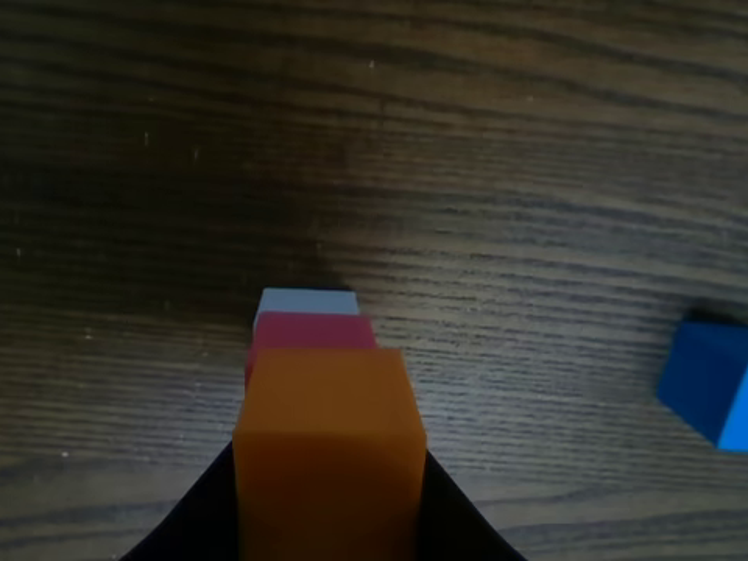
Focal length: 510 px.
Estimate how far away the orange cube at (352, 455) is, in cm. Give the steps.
Actual span ≈ 2.8 cm
Edge pixels: (234, 455), (424, 455)
Span in pixels = 424 − 234 = 190 px
Depth = focal length × actual span / span in pixels = 510 × 2.8 / 190 = 7.5 cm
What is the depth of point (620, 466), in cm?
16.2
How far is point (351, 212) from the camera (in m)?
0.14
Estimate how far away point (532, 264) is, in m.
0.14
